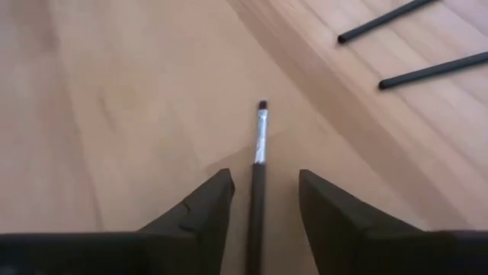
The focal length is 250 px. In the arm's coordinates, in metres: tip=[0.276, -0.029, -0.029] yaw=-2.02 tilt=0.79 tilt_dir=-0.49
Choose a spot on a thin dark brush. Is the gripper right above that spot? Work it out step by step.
Thin dark brush: at (259, 145)
Spot straight below the gripper: (265, 181)
Error right in the picture: about -0.003 m
Error up in the picture: about 0.012 m
Picture right, in the arm's axes = (cos(yaw), sin(yaw)) = (cos(-2.02), sin(-2.02)) = (-0.434, -0.901)
Picture up, in the arm's axes = (-sin(yaw), cos(yaw)) = (0.901, -0.434)
Move = error right * picture right + error up * picture up = -0.003 * (-0.434, -0.901) + 0.012 * (0.901, -0.434) = (0.012, -0.003) m
Target = tip + move = (0.276, -0.029) + (0.012, -0.003) = (0.288, -0.032) m
Distance to move = sqrt(0.012^2 + (-0.003)^2) = 0.012 m
Lined up (within 0.02 m)? 0.012 < 0.02, so yes
